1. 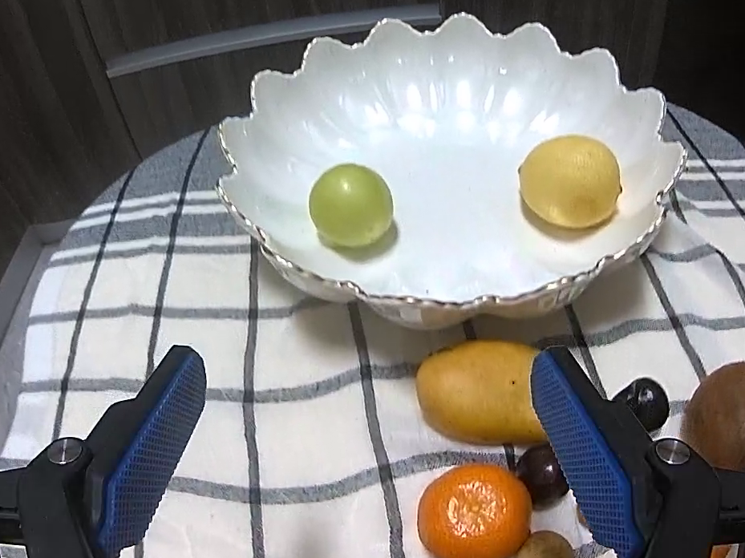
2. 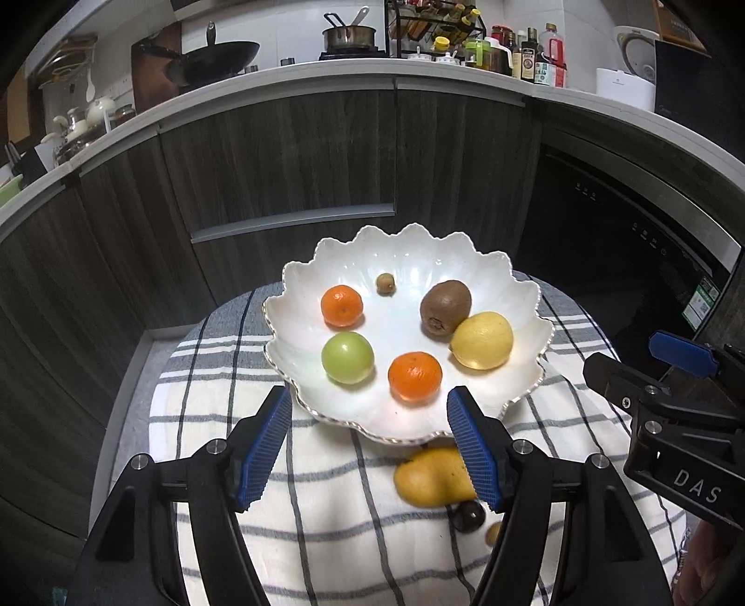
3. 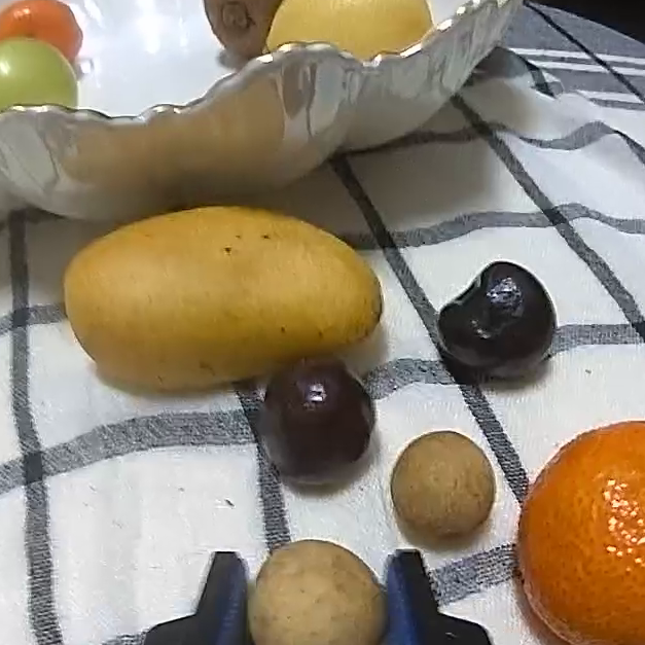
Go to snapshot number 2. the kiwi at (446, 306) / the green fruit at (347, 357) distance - 0.109 metres.
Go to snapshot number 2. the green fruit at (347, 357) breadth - 0.048 metres.
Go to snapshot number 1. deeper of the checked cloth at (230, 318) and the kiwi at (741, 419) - The checked cloth.
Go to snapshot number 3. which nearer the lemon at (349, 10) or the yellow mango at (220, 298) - The yellow mango.
